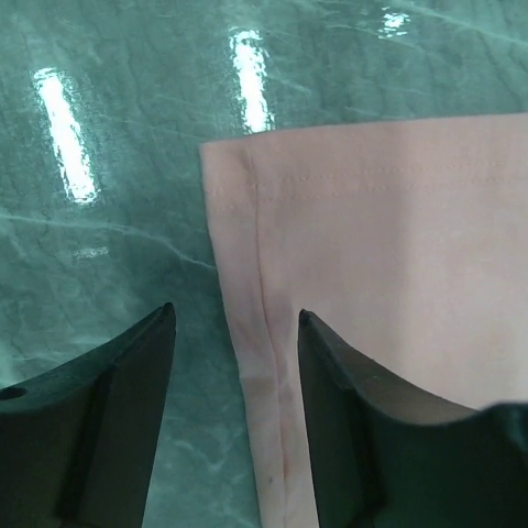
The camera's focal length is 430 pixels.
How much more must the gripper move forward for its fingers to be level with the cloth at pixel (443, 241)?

It's 3.8 cm.

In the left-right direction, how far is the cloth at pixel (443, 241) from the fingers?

Should be 8.3 cm to the right.

